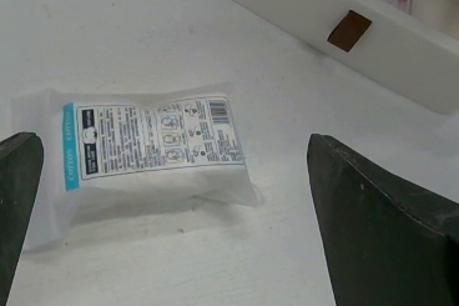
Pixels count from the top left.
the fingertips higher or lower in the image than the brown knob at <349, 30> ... lower
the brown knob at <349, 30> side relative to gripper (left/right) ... right
